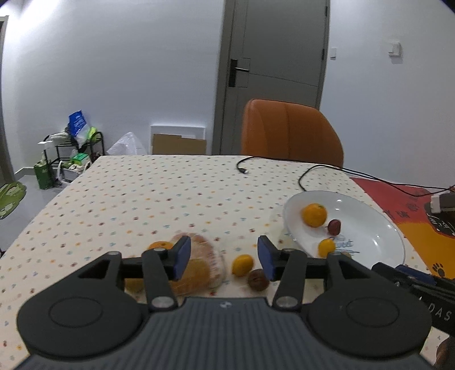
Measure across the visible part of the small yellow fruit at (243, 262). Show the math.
Actual span ~ 3.0 cm
Edges: (233, 275), (250, 255)
Apparent span = sqrt((250 - 233)**2 + (275 - 255)**2) = 26 px
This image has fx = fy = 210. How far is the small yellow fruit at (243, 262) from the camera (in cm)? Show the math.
Distance from the camera = focal length * actual span / apparent span = 210 * 3.0 / 26 = 24.2 cm
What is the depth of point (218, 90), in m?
1.545
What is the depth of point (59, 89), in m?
1.358
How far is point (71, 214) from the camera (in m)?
0.288
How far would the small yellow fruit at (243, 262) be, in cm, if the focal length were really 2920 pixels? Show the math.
Distance from the camera = focal length * actual span / apparent span = 2920 * 3.0 / 26 = 336.9 cm
